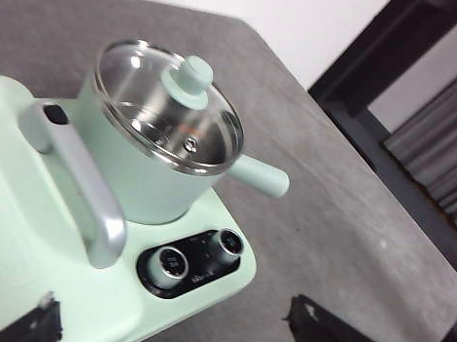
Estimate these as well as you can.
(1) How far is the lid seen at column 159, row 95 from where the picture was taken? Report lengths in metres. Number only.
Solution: 0.391
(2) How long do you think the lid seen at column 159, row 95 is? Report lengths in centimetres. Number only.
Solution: 15.5
